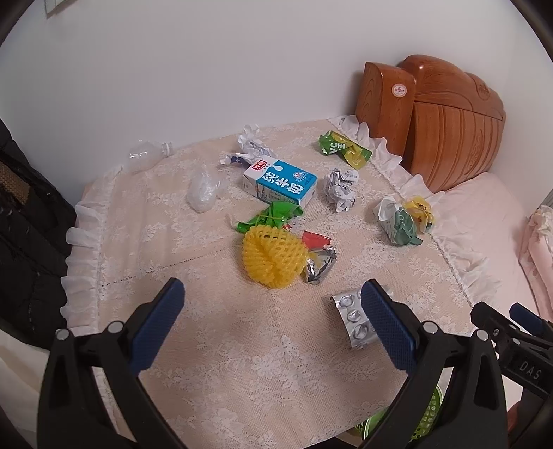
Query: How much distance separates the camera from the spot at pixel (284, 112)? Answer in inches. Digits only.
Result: 19.2
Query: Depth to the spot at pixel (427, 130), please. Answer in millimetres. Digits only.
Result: 491
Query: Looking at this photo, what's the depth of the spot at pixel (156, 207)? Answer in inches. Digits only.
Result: 13.9
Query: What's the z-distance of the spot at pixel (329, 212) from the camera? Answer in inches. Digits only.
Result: 13.8
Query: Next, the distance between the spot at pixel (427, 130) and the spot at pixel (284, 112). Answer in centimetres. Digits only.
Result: 43.6
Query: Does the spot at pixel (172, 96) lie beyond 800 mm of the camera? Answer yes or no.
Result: no
